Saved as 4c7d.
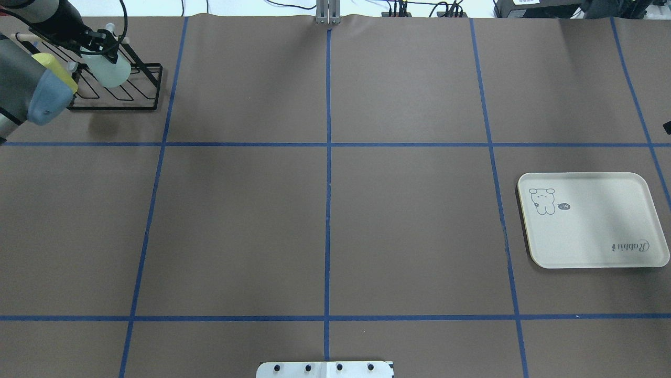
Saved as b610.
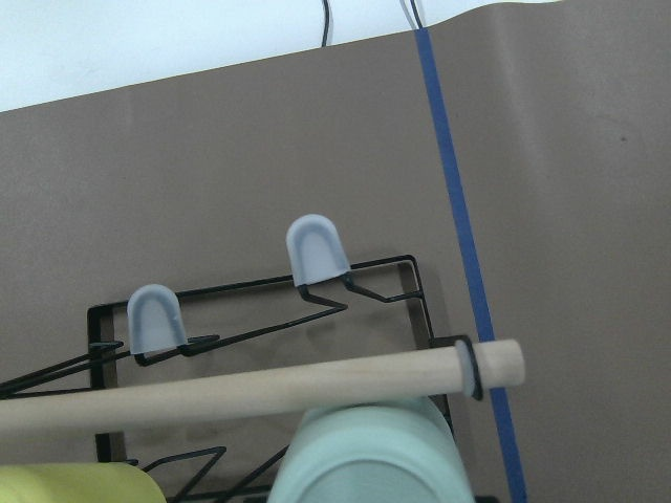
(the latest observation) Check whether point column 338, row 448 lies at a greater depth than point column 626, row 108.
no
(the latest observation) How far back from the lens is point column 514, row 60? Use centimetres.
About 35.2 cm from the camera.
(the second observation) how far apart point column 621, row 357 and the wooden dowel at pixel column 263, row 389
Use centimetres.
Roughly 25.6 cm in a straight line.
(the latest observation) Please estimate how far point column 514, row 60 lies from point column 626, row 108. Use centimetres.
Around 8.4 cm, point to point.
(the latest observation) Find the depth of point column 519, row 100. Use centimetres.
The camera is 34.5 cm from point column 519, row 100.
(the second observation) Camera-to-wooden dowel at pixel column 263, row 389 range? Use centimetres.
Roughly 14.8 cm from the viewpoint.
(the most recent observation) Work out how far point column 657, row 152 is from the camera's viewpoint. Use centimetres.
Estimated at 32.7 cm.
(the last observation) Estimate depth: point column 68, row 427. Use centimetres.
Depth: 15.4 cm.
